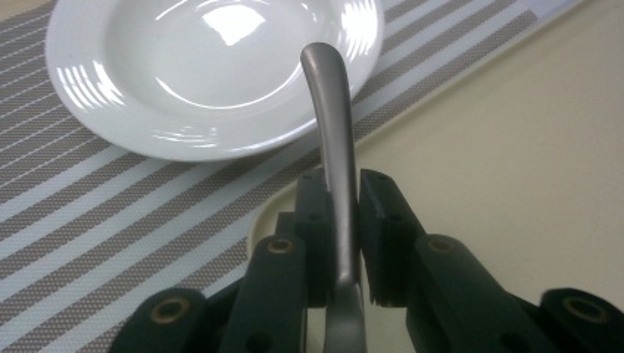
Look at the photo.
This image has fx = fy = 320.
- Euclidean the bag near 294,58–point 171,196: Not in the image
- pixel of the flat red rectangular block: Flat red rectangular block not visible
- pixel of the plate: 214,66
